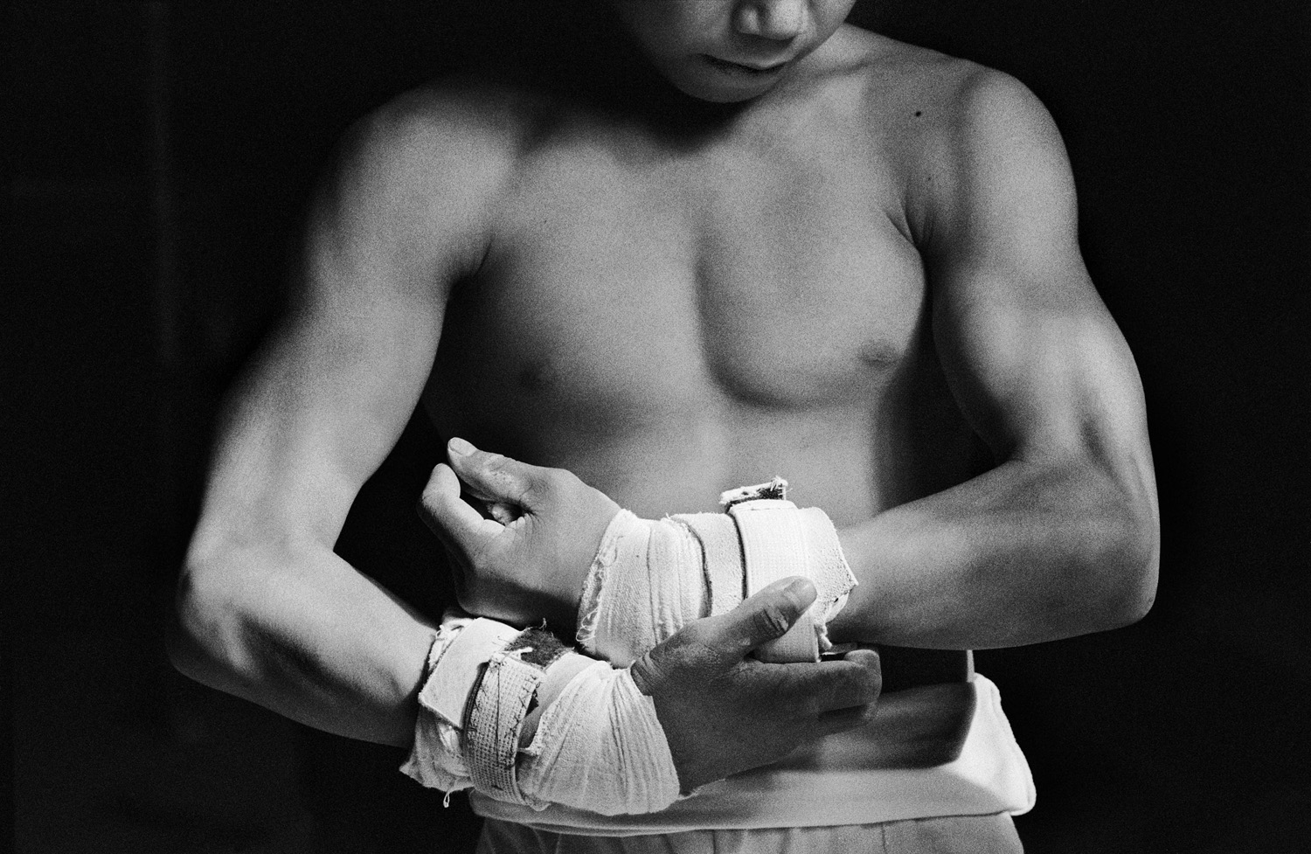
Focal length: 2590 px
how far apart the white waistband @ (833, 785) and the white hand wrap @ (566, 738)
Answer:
Around 0.18 meters, point to point.
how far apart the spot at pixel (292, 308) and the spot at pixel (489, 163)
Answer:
Around 0.14 meters, point to point.
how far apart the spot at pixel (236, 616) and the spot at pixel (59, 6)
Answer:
Around 0.38 meters, point to point.
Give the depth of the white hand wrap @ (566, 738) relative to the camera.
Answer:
That's 1.34 meters.
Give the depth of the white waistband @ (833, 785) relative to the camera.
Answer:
Close to 1.45 meters.
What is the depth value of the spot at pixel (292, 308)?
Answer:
1.46 meters, roughly.
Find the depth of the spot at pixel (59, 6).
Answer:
Somewhere near 1.50 meters.
